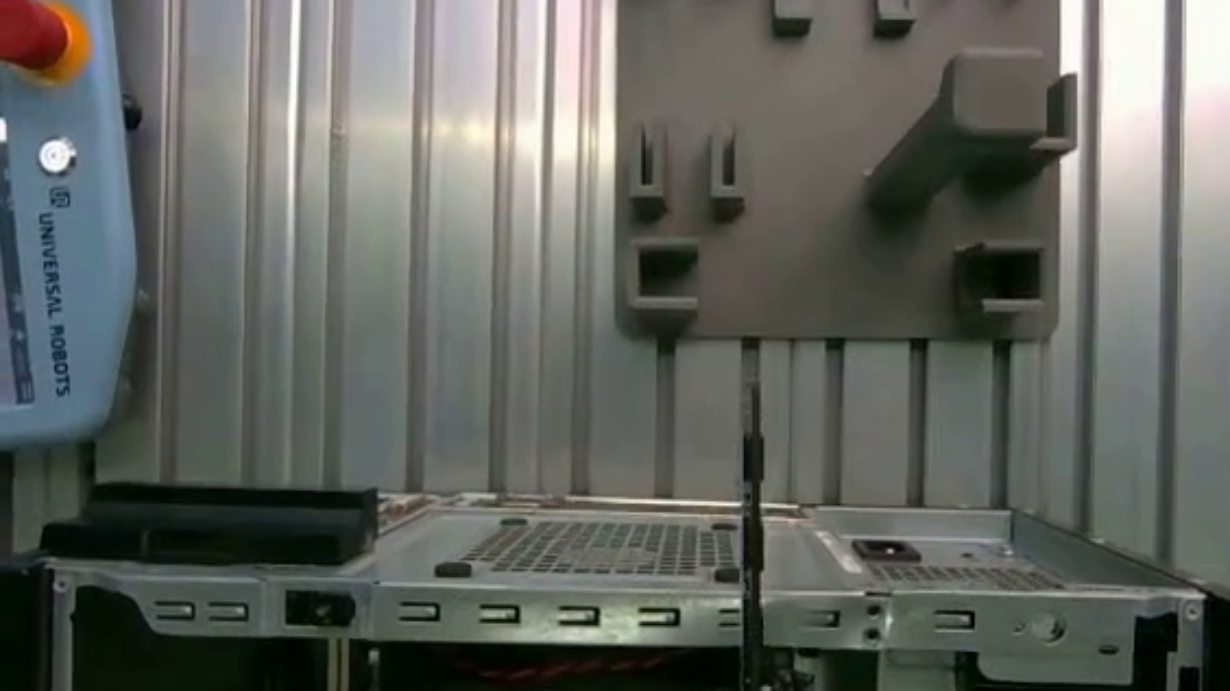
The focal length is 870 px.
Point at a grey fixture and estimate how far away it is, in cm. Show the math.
Pixel: (840, 112)
Edges: (616, 99), (1076, 99)
Apparent size = 1076 - 616 = 460 px
Real size: about 20.2 cm
Distance = focal length * real size / apparent size = 870 * 20.2 / 460 = 38.2 cm
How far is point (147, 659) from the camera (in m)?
0.287
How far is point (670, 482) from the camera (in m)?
0.408
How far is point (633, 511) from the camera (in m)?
0.374
